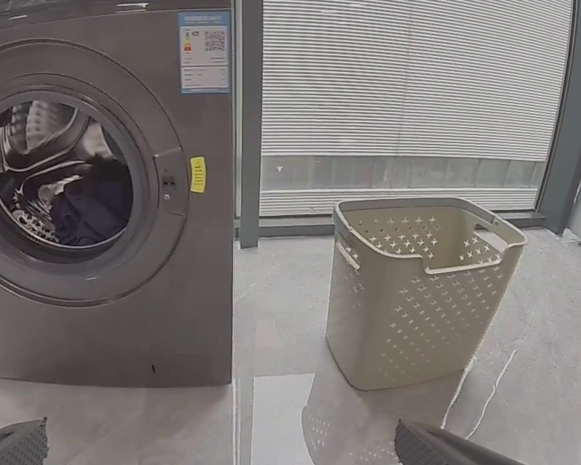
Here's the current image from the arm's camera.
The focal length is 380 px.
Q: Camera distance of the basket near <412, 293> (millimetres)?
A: 682
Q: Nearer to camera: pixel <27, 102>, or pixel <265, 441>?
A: pixel <27, 102>
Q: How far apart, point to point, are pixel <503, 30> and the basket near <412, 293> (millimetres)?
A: 1253
